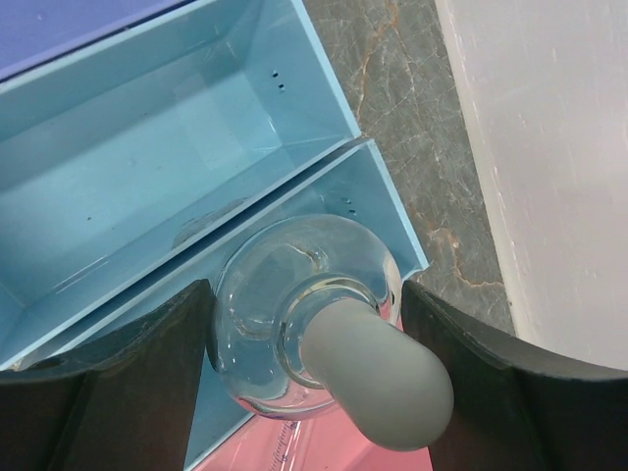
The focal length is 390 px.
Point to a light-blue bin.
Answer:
(339, 208)

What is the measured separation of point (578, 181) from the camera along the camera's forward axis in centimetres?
26.8

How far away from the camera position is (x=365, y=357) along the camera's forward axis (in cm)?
8.3

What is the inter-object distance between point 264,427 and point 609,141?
28.6 cm

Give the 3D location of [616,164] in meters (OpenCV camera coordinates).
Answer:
(0.196, -0.046, 0.244)

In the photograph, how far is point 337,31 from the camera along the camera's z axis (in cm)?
24.2

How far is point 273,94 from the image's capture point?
20.5cm

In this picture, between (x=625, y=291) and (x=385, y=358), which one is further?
(x=625, y=291)

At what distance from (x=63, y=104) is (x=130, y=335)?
0.124 meters

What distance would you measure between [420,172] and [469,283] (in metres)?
0.111

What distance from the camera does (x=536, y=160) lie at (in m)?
0.286

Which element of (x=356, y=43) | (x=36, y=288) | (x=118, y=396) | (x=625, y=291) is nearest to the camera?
(x=118, y=396)

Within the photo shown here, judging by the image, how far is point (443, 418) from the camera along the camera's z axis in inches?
3.01

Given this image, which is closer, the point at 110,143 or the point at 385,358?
the point at 385,358

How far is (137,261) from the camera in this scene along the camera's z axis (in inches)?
6.40

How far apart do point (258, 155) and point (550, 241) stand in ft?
0.812

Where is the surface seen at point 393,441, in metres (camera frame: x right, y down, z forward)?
(0.016, 0.040, 0.074)

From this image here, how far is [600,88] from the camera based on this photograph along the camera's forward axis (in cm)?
23.1
